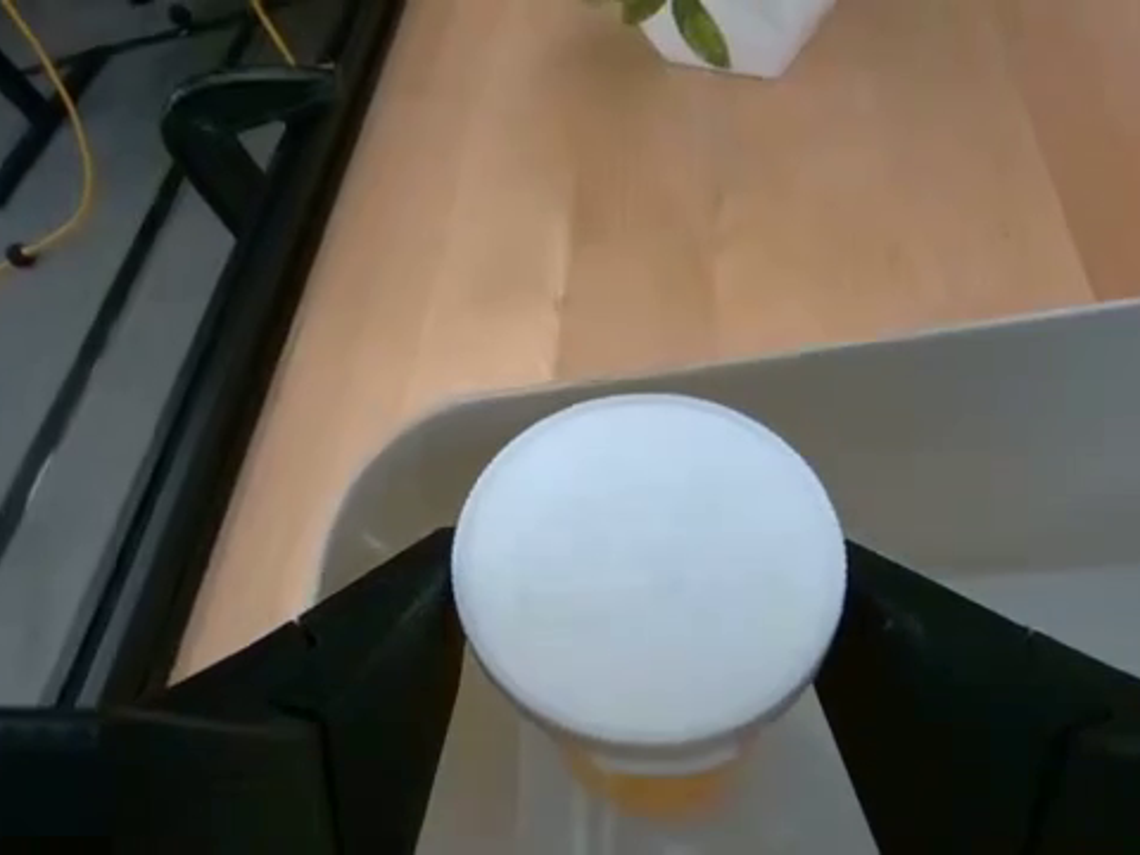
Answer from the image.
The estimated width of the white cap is 0.044 m.
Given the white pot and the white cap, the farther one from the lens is the white pot.
